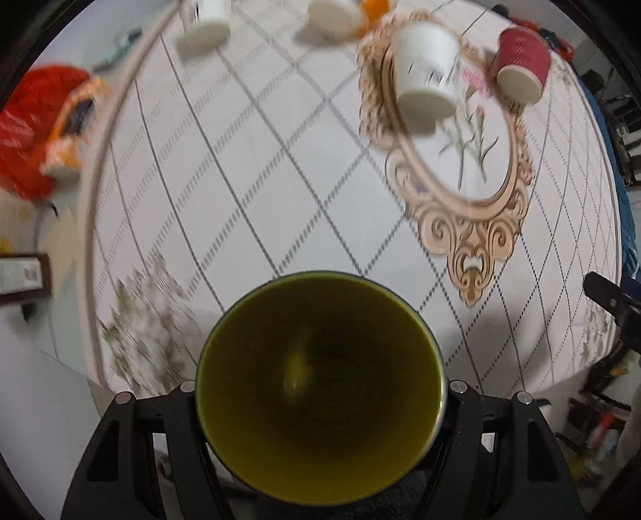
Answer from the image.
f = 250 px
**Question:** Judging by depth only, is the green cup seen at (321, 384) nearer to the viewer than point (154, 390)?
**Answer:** yes

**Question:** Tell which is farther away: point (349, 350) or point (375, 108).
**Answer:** point (375, 108)

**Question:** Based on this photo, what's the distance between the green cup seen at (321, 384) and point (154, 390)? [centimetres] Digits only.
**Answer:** 21.9

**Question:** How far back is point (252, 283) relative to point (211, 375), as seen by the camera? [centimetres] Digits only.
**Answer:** 13.0

